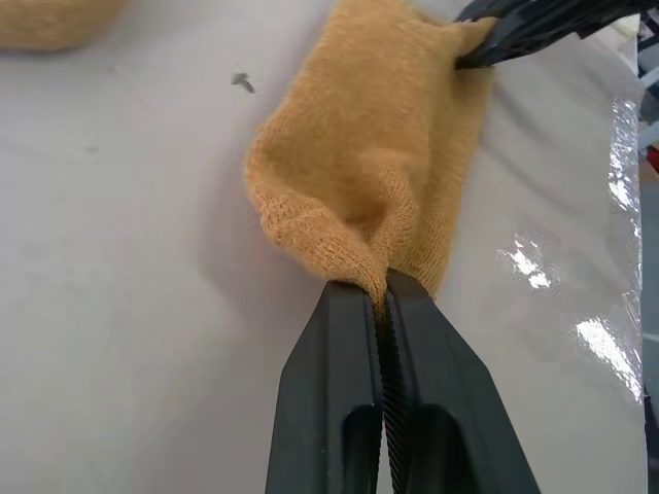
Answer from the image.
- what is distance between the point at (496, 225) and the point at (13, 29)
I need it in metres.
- About 0.155 m.
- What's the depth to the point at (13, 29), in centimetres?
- About 10.1 cm.
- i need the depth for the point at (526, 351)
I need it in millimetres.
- About 127 mm.
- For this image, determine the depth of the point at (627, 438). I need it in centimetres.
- About 12.7 cm.
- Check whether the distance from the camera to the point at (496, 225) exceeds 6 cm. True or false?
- True.
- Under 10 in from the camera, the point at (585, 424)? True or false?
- True.
